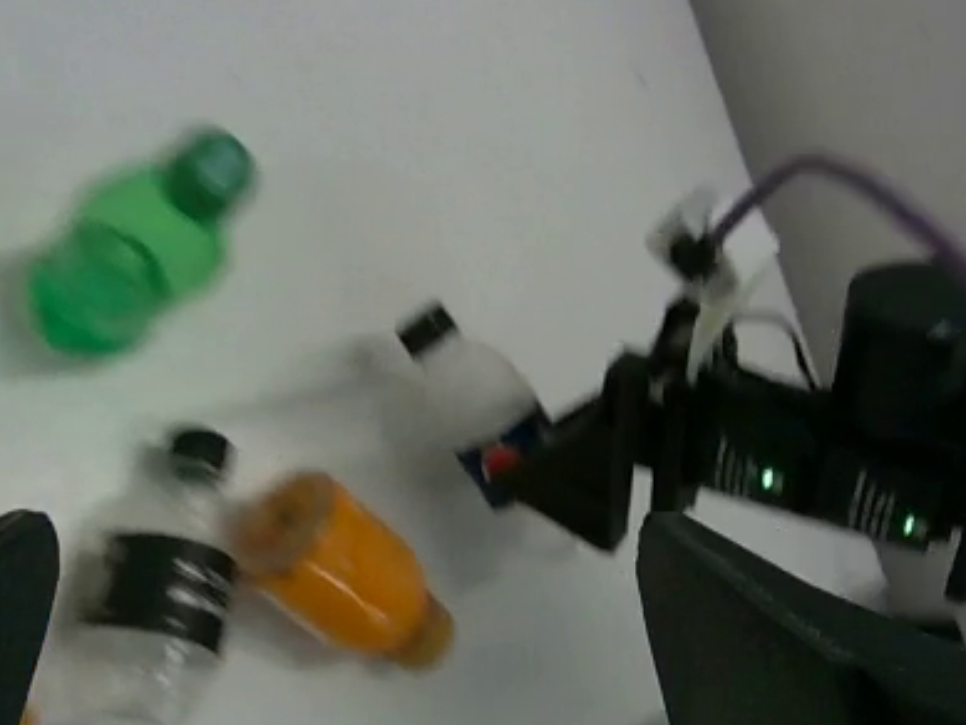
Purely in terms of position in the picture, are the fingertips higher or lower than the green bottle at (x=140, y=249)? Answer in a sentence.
In the picture, the fingertips appear lower than the green bottle at (x=140, y=249).
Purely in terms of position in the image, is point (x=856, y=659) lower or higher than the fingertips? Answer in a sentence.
Point (x=856, y=659) is lower in the image.
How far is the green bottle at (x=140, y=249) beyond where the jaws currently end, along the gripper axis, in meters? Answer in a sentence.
Looking down the gripper's axis, the fingertips are behind the green bottle at (x=140, y=249) by 0.203 meters.
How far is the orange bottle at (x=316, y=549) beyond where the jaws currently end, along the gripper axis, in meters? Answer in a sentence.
Looking down the gripper's axis, the fingertips are behind the orange bottle at (x=316, y=549) by 0.148 meters.
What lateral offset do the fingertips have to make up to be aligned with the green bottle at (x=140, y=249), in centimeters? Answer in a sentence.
Measured left/right from the fingertips, the green bottle at (x=140, y=249) sits 8.6 centimeters left.
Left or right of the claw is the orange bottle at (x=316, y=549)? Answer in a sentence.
To grasp the orange bottle at (x=316, y=549), the jaws have to slide left.
